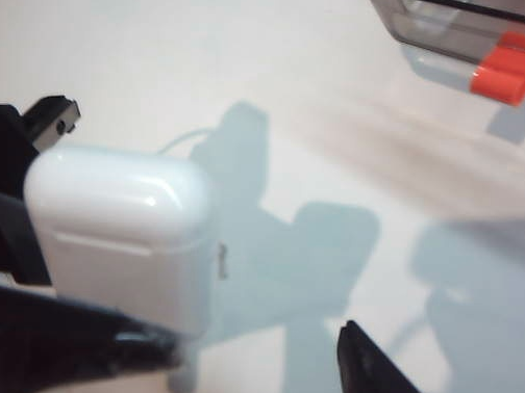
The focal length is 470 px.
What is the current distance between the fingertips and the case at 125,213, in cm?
2.8cm.
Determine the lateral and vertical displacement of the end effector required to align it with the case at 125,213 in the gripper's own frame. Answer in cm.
Left: 1.2cm / up: 2.2cm.
